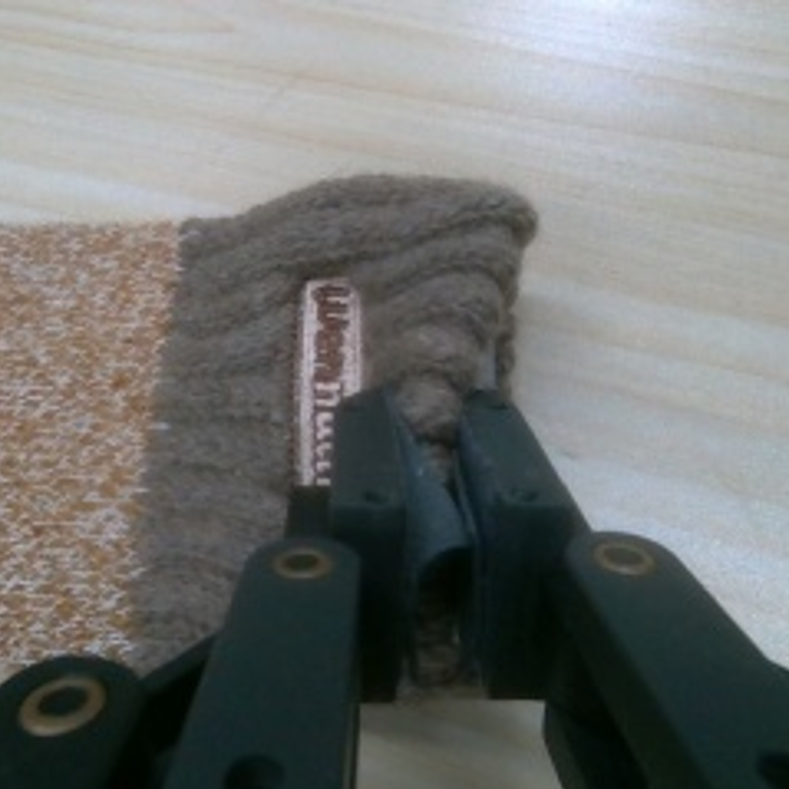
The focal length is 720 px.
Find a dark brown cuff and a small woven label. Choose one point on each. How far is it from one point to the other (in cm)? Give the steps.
Dark brown cuff: at (397, 298), depth ~ 11.2 cm
Small woven label: at (321, 377), depth ~ 11.4 cm
Gap across the image ~ 1.7 cm
Depth gap = 11.4 - 11.2 = 0.2 cm
Distance = sqrt(gap across the image**2 + depth gap**2) = sqrt(1.7**2 + 0.2**2) = 1.7 cm
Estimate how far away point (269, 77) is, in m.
0.17
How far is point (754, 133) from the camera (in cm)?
14.1
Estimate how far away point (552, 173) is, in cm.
14.6
